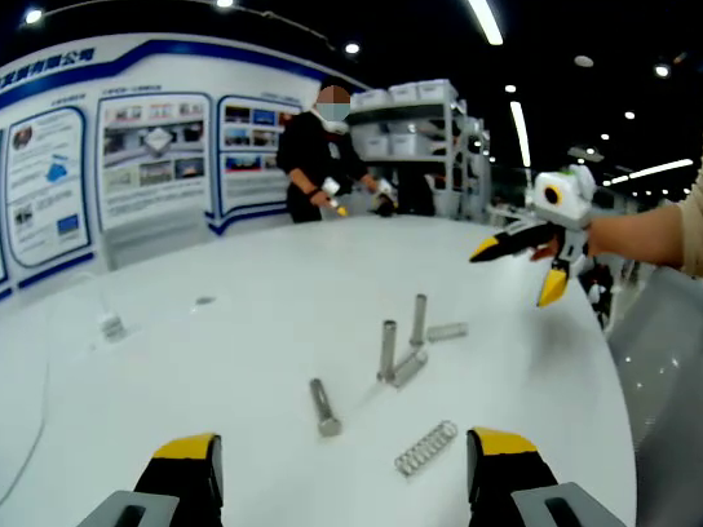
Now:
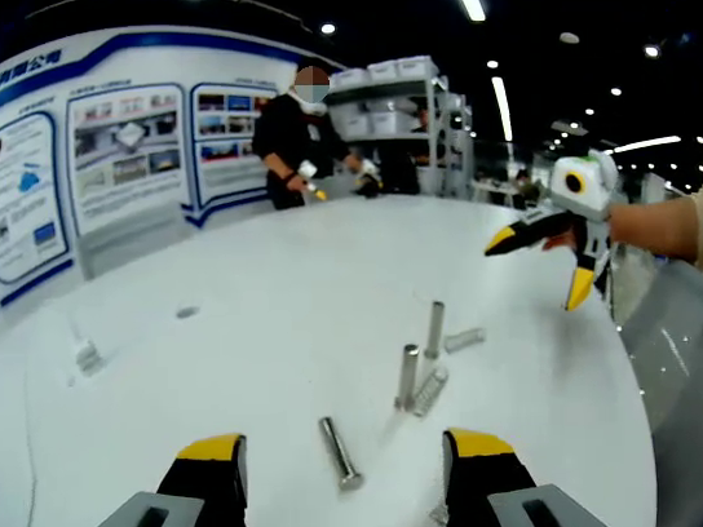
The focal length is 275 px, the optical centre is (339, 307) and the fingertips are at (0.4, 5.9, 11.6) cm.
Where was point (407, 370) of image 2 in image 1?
[387, 342]
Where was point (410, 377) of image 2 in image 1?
[389, 349]
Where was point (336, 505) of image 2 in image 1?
[317, 447]
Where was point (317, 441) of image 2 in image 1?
[305, 401]
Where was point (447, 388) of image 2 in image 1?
[426, 368]
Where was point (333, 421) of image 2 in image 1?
[320, 381]
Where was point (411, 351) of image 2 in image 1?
[389, 326]
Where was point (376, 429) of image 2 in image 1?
[359, 393]
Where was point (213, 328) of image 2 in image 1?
[226, 316]
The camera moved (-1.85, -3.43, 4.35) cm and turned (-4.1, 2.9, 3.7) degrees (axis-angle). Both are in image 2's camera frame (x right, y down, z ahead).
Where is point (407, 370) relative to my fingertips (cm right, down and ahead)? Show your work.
Match in image 1: (387, 342)
Lens distortion: small
Without the rotation = (387, 342) rotated by (4.1, -2.9, -3.7) degrees = (374, 319)
Parallax in y = 319 − 370 = -51 px
Pixels from centre = 319 − 307 = 12 px
Depth = (focal length × move down − pixels from centre × move ahead) / parallax = (275 × (-3.43) − 12 × 4.35) / (-51) = (-943.25 − 52.2) / (-51) = -995.45 / (-51) = 19.5 cm
Right of the camera ≈ 5.1 cm
Down from the camera ≈ 4.7 cm
Offset = (right, down, depth) − fingertips = (5.1, 4.7, 19.5) − (0.4, 5.9, 11.6) = (4.7, -1.2, 7.9) cm
Between the fingers? no
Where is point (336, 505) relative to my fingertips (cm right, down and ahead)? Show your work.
Match in image 1: (317, 447)
Lens distortion: too large to triangulate
Depth by eye ≈ 13.8 cm
Right of the camera ≈ -0.2 cm
Down from the camera ≈ 12.3 cm
Offset = (right, down, depth) − fingertips = (-0.2, 12.3, 13.8) − (0.4, 5.9, 11.6) = (-0.6, 6.4, 2.2) cm
Between the fingers? no
